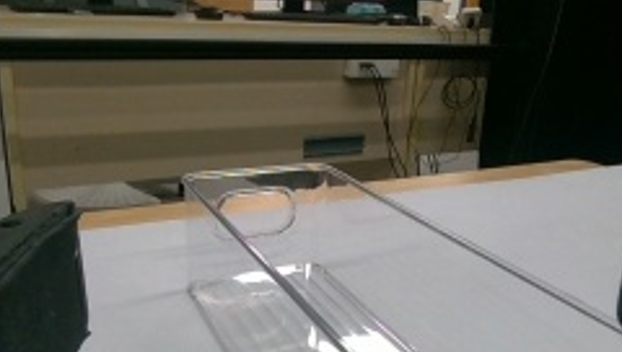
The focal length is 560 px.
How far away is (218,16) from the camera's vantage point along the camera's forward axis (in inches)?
64.46

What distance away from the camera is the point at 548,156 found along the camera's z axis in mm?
1663

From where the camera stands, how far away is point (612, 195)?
592 mm

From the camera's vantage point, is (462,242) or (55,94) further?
(55,94)

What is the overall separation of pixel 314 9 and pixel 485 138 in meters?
0.766

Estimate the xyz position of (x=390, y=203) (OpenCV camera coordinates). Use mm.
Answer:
(43, 15, 314)

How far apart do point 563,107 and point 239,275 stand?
1530mm

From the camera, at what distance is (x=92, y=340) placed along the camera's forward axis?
0.294 metres

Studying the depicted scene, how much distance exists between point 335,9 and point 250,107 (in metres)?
0.623

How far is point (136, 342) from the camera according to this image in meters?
0.293

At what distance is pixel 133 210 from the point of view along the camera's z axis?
533 millimetres

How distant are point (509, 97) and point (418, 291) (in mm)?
1426

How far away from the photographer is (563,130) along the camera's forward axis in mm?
1646

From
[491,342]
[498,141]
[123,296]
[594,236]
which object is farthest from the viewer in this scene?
[498,141]

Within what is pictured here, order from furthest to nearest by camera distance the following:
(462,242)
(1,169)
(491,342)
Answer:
(1,169), (491,342), (462,242)

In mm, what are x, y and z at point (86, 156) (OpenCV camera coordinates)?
(-584, -50, 1442)

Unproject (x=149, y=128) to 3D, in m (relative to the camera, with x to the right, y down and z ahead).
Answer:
(-0.434, -0.128, 1.490)

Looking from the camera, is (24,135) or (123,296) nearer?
(123,296)

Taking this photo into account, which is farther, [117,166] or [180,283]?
[117,166]

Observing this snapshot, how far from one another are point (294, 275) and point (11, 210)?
51.15 inches

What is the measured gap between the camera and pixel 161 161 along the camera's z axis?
60.57 inches

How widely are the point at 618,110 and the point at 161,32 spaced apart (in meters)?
1.288

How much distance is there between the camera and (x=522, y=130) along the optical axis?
5.313 feet
